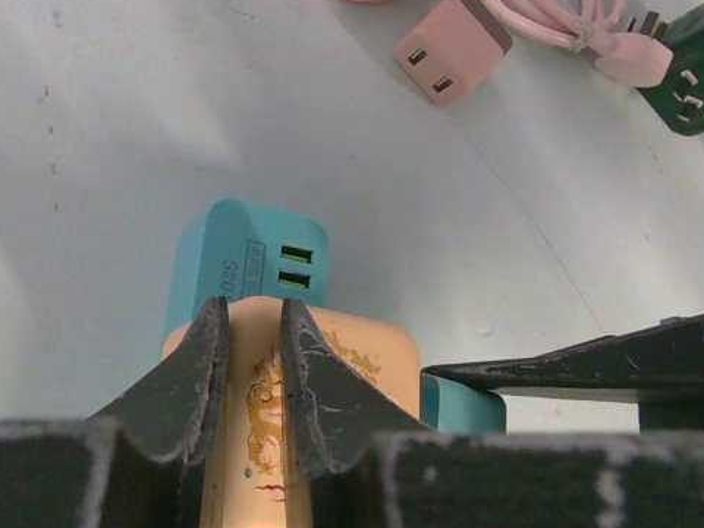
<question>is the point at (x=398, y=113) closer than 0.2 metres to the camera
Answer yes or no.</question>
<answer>no</answer>
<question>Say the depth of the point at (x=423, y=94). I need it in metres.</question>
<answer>0.32 metres</answer>
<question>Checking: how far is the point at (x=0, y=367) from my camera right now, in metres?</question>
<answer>0.20 metres</answer>
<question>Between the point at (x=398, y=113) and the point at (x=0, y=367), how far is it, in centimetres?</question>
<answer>21 centimetres</answer>
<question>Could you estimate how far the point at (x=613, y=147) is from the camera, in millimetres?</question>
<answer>379 millimetres</answer>
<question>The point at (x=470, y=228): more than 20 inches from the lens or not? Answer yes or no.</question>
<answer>no</answer>
